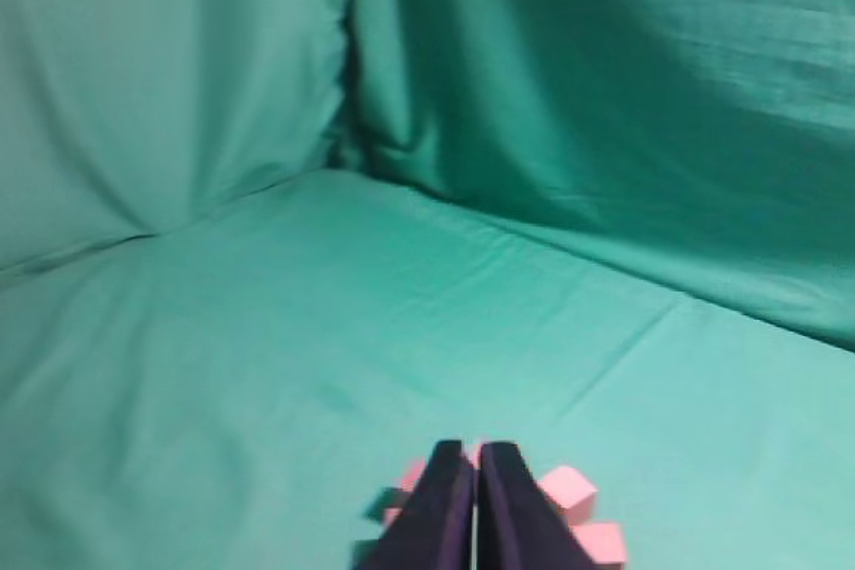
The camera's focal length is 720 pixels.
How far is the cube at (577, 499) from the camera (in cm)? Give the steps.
Real span ≈ 4.1 cm
Opposite edges: (550, 472), (593, 515)
Span in pixels = √((593 − 550)² + (515 − 472)²) = 61 px
Distance from the camera = focal length × real span ÷ span in pixels = 720 × 4.1 ÷ 61 = 48.4 cm
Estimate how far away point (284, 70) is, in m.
0.927
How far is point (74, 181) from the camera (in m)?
0.815
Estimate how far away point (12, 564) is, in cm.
49.9
